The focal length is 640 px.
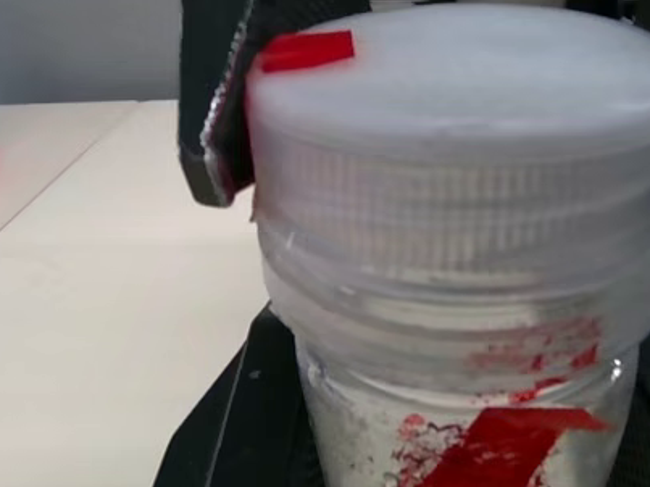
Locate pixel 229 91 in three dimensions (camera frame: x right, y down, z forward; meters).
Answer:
(-0.009, -0.014, 0.059)

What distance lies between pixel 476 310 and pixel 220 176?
2.6 cm

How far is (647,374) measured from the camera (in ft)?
0.202

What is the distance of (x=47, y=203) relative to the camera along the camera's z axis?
48.4 cm

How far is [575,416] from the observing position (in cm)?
5.5

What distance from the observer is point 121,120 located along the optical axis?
61.2cm

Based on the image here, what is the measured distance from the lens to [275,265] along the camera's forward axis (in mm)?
58

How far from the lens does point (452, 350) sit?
0.052 m

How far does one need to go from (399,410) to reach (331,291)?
12 millimetres

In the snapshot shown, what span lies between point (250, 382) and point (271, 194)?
23 millimetres

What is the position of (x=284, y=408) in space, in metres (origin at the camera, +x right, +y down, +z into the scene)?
(-0.004, 0.016, 0.064)

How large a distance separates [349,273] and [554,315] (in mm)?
17

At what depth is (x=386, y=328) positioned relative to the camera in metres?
0.053

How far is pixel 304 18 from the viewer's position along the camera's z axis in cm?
6.9

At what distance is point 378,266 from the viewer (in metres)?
0.051

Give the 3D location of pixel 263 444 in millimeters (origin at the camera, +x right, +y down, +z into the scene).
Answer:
(-6, 19, 61)
